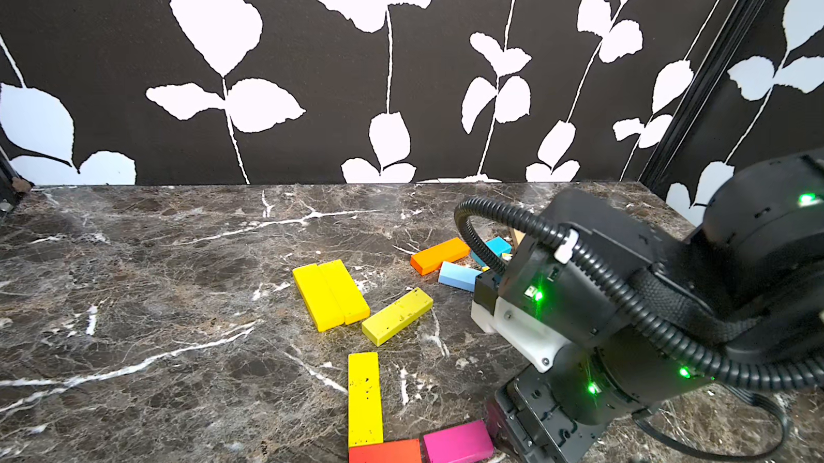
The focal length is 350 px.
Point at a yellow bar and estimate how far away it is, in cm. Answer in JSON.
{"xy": [355, 309], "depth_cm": 40.1}
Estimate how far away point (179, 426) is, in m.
0.296
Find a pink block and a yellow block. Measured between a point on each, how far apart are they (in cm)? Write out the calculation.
Pink block: pixel (462, 445), depth ~ 31.1 cm
Yellow block: pixel (403, 311), depth ~ 41.1 cm
Gap in the image plane ~ 12.3 cm
Depth gap = 41.1 - 31.1 = 10.0 cm
Total distance = sqrt(gap in the image plane**2 + depth gap**2) = sqrt(12.3**2 + 10.0**2) = 15.9 cm
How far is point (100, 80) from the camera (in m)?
0.453
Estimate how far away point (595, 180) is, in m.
0.850
